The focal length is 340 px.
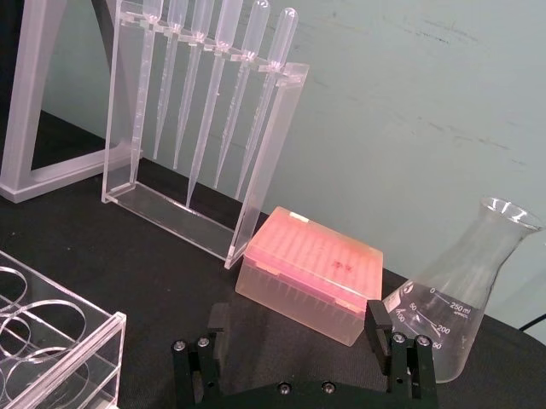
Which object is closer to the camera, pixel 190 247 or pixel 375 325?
pixel 375 325

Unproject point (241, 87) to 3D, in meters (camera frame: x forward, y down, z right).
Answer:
(0.276, -0.097, -0.026)

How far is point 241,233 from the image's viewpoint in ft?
1.05

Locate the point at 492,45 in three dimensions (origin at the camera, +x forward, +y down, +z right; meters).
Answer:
(0.526, -0.253, 0.348)

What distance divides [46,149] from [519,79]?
69.5 centimetres

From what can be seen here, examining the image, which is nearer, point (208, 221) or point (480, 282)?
point (480, 282)

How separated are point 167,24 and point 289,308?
0.854 ft

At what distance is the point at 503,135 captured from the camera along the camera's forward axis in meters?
0.58

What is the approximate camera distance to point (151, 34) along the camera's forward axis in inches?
10.96

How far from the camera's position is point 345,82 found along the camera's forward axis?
621mm

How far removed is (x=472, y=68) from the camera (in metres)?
0.55

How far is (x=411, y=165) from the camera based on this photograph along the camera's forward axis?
25.52 inches

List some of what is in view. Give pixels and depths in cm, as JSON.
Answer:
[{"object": "conical flask", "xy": [468, 282], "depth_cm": 24.6}]

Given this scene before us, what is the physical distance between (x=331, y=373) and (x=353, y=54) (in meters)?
0.53

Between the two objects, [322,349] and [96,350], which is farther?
[322,349]

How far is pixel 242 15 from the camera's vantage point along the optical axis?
0.63 metres

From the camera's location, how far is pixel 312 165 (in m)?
0.72

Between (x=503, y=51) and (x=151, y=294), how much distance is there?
615 millimetres
